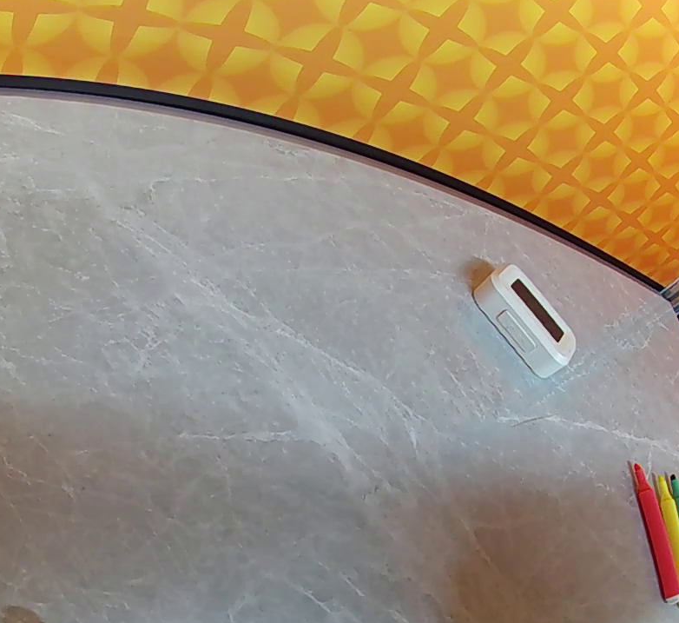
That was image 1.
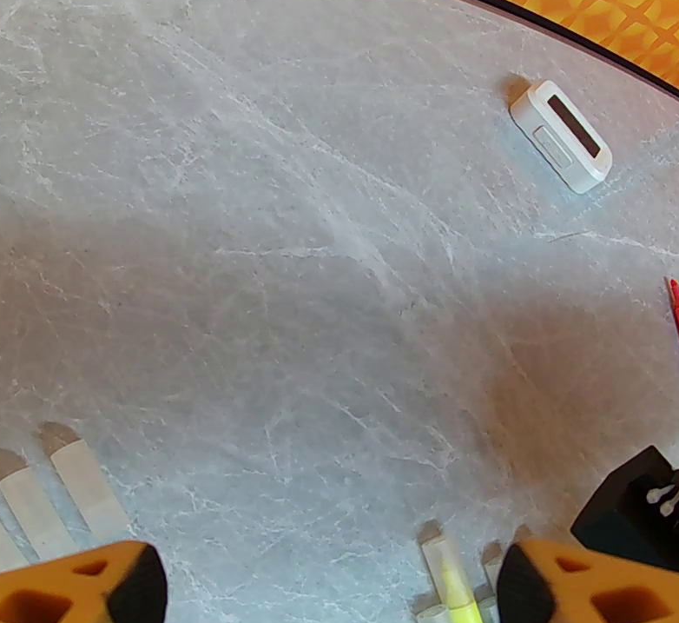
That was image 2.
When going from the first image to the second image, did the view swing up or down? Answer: Down
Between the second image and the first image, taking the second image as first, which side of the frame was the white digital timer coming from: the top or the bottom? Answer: The top
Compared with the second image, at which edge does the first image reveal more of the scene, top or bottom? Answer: Top
